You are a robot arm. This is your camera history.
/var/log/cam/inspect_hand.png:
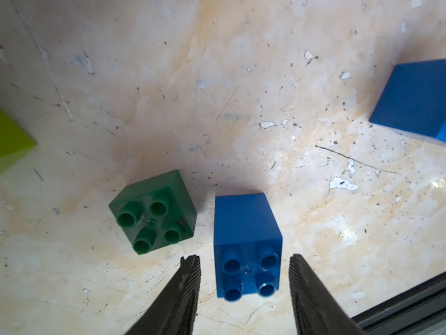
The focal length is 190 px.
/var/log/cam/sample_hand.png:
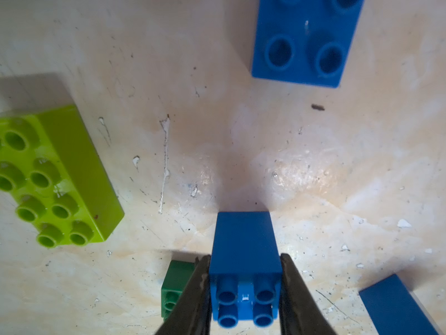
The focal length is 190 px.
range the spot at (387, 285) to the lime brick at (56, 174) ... 213 mm
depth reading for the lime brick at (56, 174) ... 88 mm
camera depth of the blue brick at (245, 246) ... 93 mm
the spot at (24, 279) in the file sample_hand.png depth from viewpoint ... 161 mm
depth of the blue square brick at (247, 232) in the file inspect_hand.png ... 89 mm
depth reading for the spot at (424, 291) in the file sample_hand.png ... 137 mm
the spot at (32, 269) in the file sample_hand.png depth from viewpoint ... 156 mm
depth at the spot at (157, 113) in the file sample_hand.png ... 93 mm
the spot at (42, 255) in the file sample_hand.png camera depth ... 147 mm
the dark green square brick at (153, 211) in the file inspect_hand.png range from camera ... 95 mm
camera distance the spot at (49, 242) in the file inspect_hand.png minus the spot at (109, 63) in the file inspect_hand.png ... 34 mm
